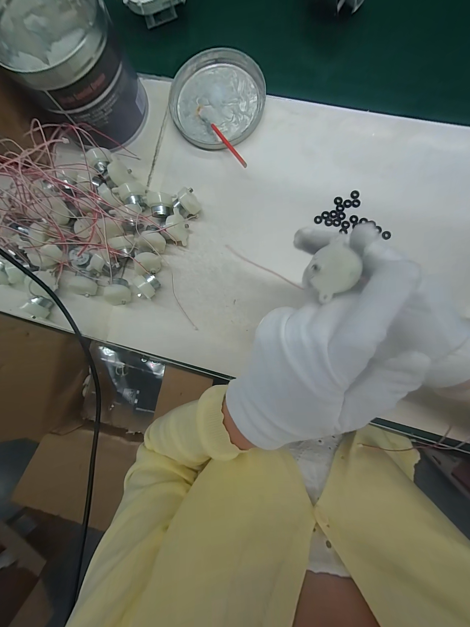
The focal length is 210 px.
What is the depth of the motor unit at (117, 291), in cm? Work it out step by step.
Endpoints: (103, 292), (131, 292)
Physical size ~ 3.8 cm
Apparent size = 131 - 103 = 28 px
Distance from the camera = focal length * physical size / apparent size = 210 * 3.8 / 28 = 28.5 cm
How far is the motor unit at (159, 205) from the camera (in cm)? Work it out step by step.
Endpoints: (159, 192), (159, 218)
Physical size ~ 3.6 cm
Apparent size = 218 - 192 = 26 px
Distance from the camera = focal length * physical size / apparent size = 210 * 3.6 / 26 = 29.1 cm
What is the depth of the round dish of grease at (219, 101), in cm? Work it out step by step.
Endpoints: (217, 47), (217, 150)
Physical size ~ 14.2 cm
Apparent size = 150 - 47 = 103 px
Distance from the camera = focal length * physical size / apparent size = 210 * 14.2 / 103 = 29.0 cm
